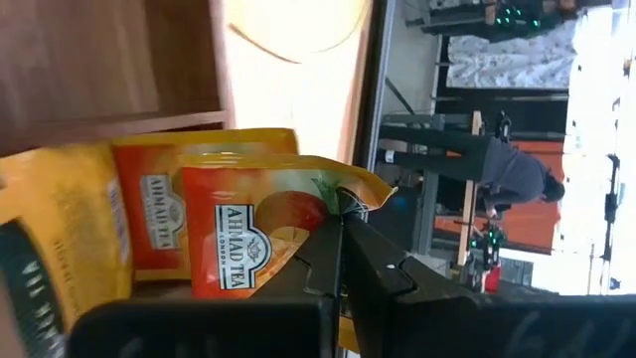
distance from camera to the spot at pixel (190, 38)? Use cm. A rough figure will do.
The camera is 13cm from the spot at pixel (190, 38).
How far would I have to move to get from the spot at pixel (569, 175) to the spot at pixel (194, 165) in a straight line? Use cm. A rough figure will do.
Around 392cm, point to point.
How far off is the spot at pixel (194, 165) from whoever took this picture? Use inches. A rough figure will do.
Roughly 4in.
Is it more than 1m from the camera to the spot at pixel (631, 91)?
yes
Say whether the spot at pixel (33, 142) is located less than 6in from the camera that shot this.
yes
